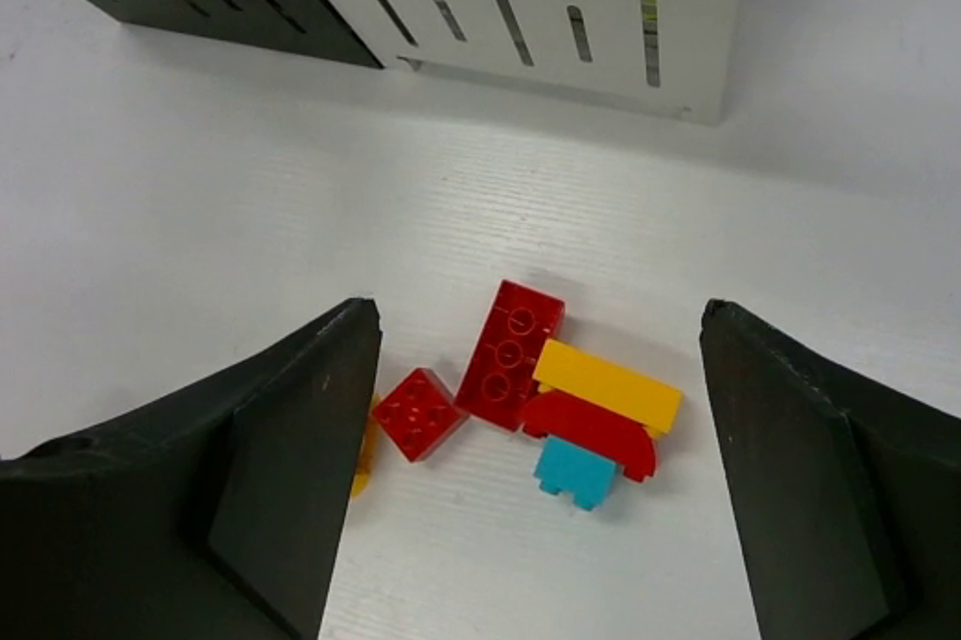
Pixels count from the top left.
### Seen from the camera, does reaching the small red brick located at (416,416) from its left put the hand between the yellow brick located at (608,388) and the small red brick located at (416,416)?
no

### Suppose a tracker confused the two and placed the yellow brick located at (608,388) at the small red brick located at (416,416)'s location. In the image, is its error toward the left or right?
left

